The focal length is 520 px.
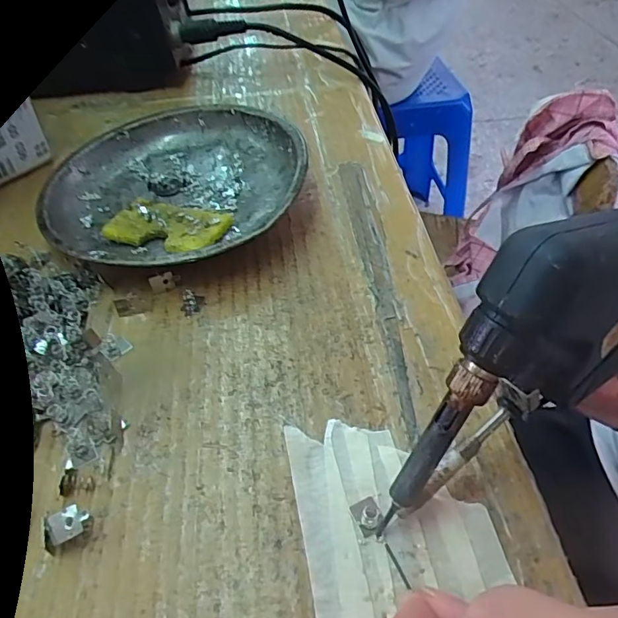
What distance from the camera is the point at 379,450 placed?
19.2cm

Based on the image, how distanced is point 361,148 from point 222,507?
0.24 m

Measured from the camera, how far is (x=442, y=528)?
171 millimetres

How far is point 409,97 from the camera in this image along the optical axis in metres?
1.05

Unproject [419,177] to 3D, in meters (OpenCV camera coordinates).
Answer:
(0.323, -0.384, 1.503)

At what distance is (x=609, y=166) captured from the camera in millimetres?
722

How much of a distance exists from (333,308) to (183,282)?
0.249 feet

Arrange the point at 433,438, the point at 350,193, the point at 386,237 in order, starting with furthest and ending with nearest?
the point at 350,193, the point at 386,237, the point at 433,438

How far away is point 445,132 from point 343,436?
1.04 m

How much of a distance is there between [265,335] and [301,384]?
3.2 cm

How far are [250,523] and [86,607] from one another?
55 mm

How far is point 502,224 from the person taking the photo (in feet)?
2.94

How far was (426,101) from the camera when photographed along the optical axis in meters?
1.06

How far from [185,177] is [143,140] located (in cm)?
4.5

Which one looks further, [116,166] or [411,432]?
[116,166]

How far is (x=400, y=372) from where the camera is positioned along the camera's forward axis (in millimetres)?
215

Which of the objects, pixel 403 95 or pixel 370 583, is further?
pixel 403 95

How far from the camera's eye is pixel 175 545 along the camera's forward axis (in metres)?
0.17

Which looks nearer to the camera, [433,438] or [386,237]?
[433,438]

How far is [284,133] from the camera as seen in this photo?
29.6 cm

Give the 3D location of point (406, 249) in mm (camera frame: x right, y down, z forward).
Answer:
(50, -30, 265)

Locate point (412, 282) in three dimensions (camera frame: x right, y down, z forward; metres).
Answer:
(0.050, -0.013, 0.250)

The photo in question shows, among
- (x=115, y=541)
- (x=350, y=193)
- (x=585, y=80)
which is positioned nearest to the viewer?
(x=115, y=541)
